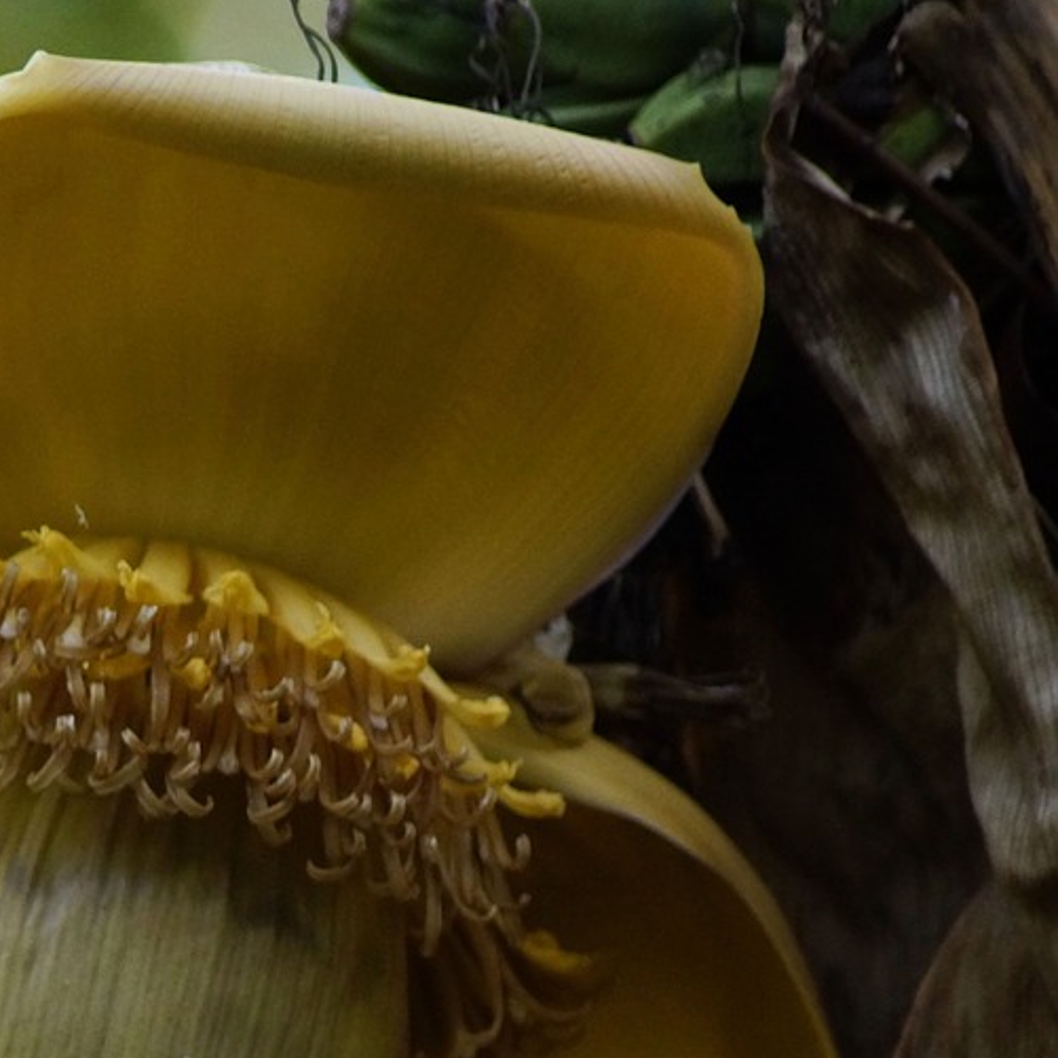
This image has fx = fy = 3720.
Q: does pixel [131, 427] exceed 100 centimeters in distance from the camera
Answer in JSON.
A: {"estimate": false}
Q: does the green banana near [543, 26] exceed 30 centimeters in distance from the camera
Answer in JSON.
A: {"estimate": true}
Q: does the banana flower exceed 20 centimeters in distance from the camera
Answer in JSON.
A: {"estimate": true}
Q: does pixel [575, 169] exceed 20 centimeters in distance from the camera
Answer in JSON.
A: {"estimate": true}
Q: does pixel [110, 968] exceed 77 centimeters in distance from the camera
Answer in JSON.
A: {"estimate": false}
